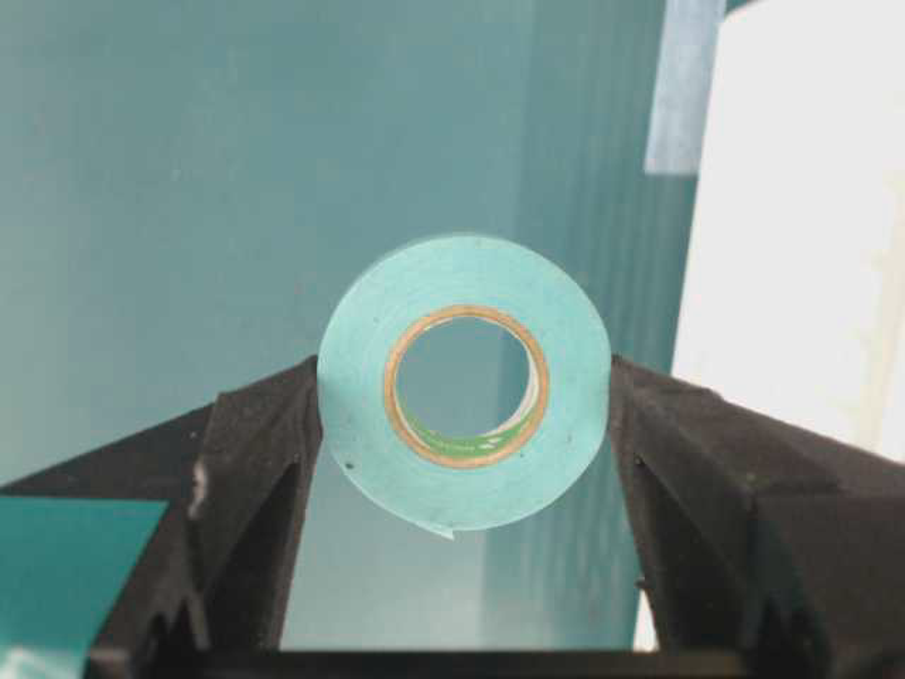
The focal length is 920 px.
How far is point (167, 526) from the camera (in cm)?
8.7
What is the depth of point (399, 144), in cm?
25.9
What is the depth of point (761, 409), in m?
0.230
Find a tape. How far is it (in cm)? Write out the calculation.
Location: (447, 484)
Endpoints: (464, 235), (464, 529)
Span in the image = 529 − 235 = 294 px
Physical span ≈ 5.3 cm
Distance from the camera = focal length × physical span ÷ span in the image = 920 × 5.3 ÷ 294 = 16.6 cm
